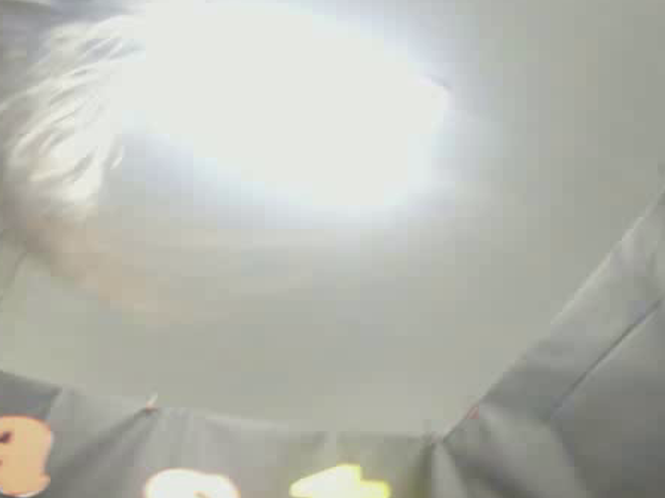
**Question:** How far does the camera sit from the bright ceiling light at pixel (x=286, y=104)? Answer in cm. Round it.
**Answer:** ~62 centimetres

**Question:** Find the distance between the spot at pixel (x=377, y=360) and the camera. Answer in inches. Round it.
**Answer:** ~36 inches

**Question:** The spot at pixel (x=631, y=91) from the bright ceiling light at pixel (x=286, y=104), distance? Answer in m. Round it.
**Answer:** ~0.46 metres

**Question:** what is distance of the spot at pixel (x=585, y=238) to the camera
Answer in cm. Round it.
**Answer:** ~69 centimetres

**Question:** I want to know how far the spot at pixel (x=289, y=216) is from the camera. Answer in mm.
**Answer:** ~753 millimetres

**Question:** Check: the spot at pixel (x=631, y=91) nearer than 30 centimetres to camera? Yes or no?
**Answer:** no

